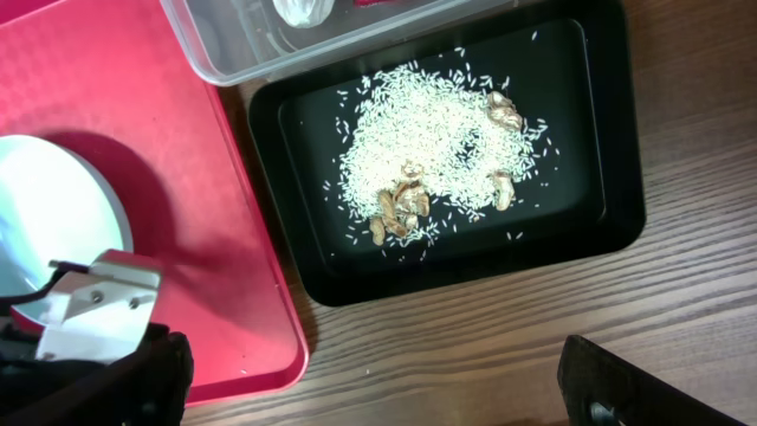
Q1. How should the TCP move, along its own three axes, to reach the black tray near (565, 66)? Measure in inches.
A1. right 5.7; up 2.0; forward 9.4

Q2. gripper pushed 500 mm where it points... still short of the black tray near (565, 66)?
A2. No.

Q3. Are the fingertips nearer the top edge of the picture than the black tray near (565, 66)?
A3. No.

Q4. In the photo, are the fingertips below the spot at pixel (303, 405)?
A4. No.

